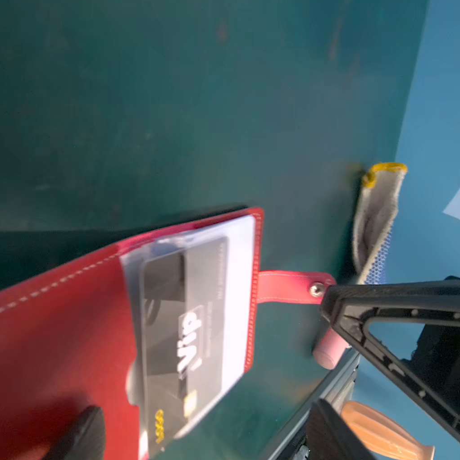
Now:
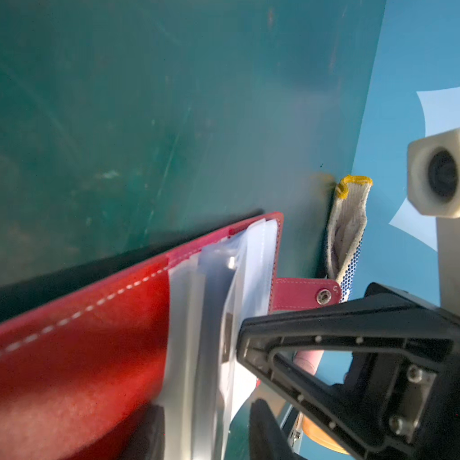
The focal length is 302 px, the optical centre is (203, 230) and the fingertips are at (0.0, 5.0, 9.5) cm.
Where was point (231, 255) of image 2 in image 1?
[189, 250]
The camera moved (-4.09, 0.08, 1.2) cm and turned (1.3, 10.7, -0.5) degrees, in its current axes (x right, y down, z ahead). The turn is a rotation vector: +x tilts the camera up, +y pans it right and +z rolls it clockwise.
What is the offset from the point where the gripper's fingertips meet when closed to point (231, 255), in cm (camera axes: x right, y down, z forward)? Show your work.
In image 1: (189, 250)
Lens distortion: small
Without the rotation = (189, 250) rotated by (-1.3, -10.7, 0.5) degrees = (131, 257)
Parallax in x = 131 - 231 = -100 px
Pixels from centre = 131 - 203 = -72 px
Depth = (focal length × move right - pixels from centre × move ahead) / parallax = (302 × (-4.09) - (-72) × 1.2) / (-100) = (-1235.18 - (-86.4)) / (-100) = -1148.78 / (-100) = 11.5 cm
Right of the camera = (x - centre x) × depth / focal length = (231 - 203) × 11.5 / 302 = 1.1 cm
Down from the camera = (y - centre y) × depth / focal length = (255 - 230) × 11.5 / 302 = 1.0 cm
Offset = (right, down, depth) - fingertips = (1.1, 1.0, 11.5) - (0.0, 5.0, 9.5) = (1.1, -4.0, 2.0) cm
Is that point where the fingertips would close? no
